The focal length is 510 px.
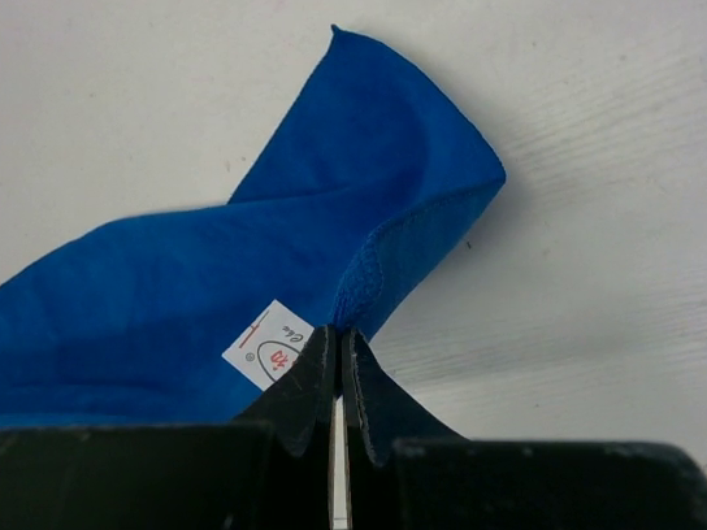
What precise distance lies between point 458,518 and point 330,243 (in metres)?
0.304

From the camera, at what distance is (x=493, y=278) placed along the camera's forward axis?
0.978ft

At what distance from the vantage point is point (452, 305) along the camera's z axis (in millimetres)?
310

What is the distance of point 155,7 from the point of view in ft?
1.279

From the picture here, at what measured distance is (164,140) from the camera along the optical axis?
0.397 m

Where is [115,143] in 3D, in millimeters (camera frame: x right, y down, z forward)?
(-198, -101, 421)

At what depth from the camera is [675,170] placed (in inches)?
10.04

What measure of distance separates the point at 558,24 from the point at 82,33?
376mm

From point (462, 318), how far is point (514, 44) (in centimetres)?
15.7

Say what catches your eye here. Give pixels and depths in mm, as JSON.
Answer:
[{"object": "white label", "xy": [268, 344], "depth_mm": 366}]

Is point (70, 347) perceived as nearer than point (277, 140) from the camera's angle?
No

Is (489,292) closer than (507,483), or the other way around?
(507,483)

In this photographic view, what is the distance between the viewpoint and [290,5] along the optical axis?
13.37 inches

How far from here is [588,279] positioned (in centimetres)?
27.7

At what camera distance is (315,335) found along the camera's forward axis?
0.440 ft

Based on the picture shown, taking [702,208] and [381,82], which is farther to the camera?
[381,82]

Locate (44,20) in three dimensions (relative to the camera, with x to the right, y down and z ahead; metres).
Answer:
(-0.272, -0.216, 0.446)

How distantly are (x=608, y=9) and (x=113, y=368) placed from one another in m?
0.440
